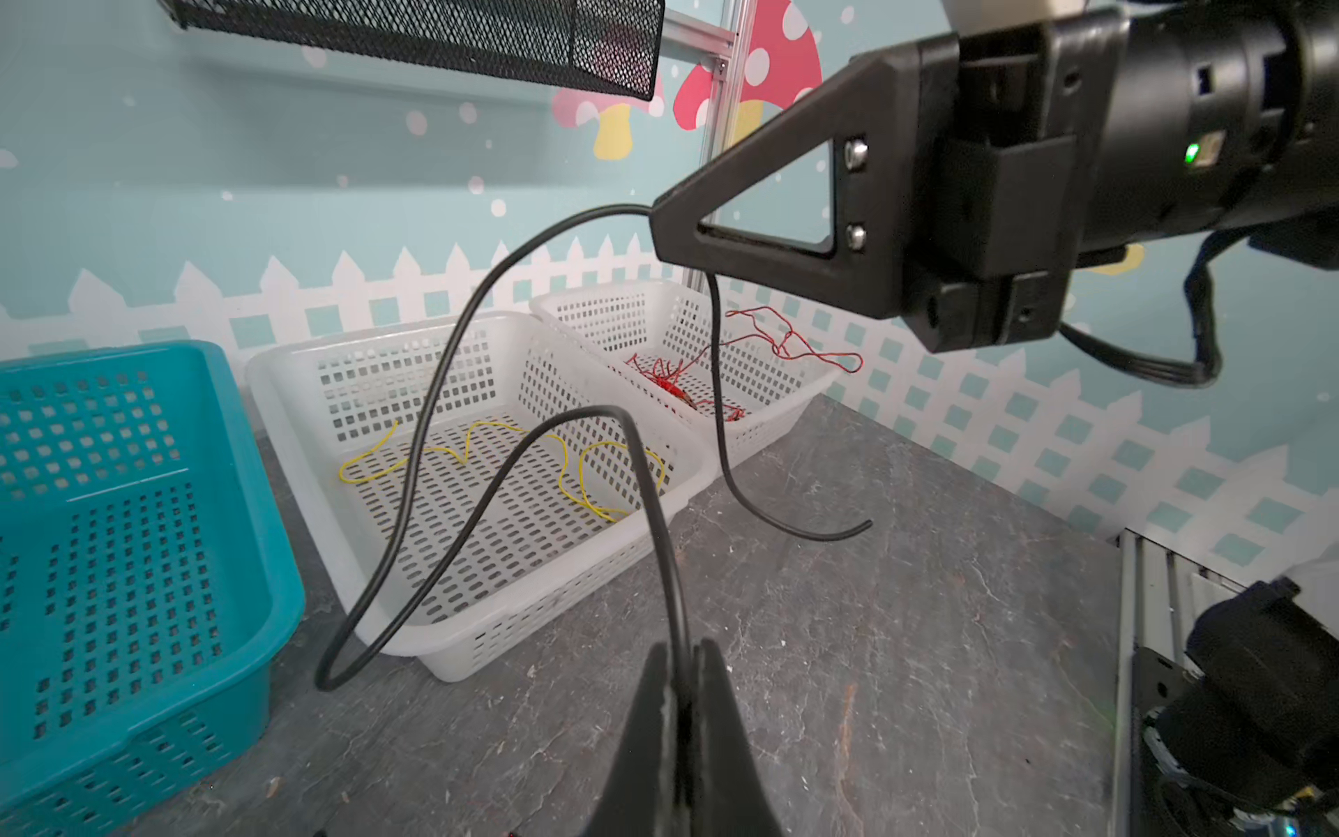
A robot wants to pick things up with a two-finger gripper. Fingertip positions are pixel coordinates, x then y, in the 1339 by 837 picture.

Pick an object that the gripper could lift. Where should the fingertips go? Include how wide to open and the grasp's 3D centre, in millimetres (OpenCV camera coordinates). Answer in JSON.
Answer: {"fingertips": [[381, 490], [572, 445]], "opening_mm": 90, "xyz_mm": [-96, 29, 233]}

